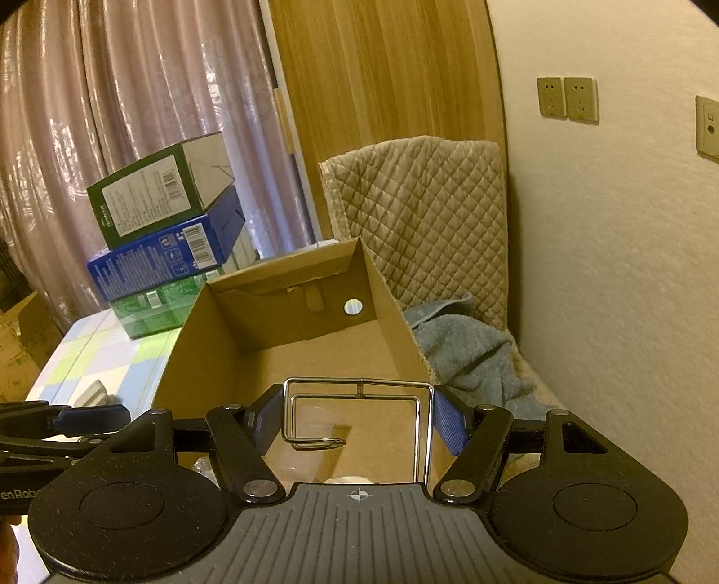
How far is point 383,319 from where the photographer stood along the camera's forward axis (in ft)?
1.361

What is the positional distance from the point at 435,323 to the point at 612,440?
1.722 ft

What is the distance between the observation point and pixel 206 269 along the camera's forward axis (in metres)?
0.524

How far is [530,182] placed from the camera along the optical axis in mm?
689

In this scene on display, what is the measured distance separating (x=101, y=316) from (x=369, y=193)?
755 mm

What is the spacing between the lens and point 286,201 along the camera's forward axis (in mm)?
1518

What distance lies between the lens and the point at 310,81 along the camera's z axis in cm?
56.8

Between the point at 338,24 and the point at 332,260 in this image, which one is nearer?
the point at 332,260

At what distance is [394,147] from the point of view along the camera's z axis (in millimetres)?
646

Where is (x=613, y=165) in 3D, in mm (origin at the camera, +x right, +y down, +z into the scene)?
(451, -257, 428)

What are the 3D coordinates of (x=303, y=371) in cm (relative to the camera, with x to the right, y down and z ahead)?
(-7.2, 7.9, 42.6)

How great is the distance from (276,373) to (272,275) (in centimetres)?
12.8

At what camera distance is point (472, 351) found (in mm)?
670

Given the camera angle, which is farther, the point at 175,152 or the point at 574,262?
the point at 574,262

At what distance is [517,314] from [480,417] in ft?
3.121

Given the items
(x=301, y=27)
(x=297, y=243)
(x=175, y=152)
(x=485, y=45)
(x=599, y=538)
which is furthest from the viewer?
(x=297, y=243)

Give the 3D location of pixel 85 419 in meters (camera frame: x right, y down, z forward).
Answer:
(-0.181, 0.072, 0.158)

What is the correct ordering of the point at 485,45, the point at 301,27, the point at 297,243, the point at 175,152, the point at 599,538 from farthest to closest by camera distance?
the point at 297,243 > the point at 485,45 > the point at 301,27 > the point at 175,152 > the point at 599,538

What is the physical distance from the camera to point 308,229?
1.558m

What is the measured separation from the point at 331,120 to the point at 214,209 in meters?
0.314

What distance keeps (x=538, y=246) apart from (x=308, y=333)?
0.614 m

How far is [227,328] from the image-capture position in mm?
438

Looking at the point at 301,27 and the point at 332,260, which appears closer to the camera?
the point at 332,260
